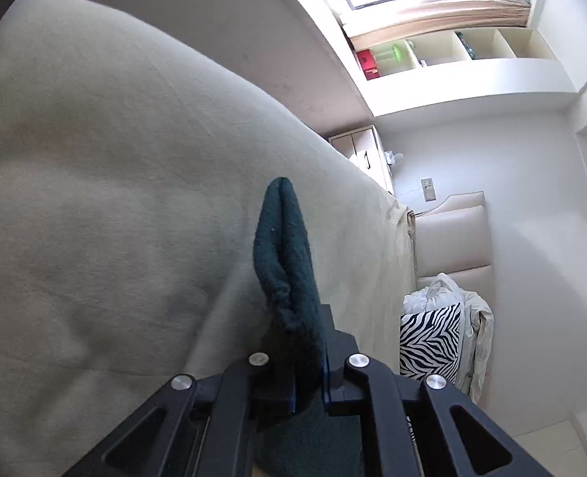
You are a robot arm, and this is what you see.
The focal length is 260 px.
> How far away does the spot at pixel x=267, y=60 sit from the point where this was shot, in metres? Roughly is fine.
The depth is 0.91 m.
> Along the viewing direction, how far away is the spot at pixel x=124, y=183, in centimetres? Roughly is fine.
8 cm, roughly.
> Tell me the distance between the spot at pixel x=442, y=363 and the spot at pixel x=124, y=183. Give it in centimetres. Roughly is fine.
Approximately 96 cm.
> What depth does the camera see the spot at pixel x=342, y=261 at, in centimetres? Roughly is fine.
About 29 cm.
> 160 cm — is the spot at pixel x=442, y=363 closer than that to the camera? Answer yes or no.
yes
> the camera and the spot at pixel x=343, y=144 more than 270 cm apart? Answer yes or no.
no
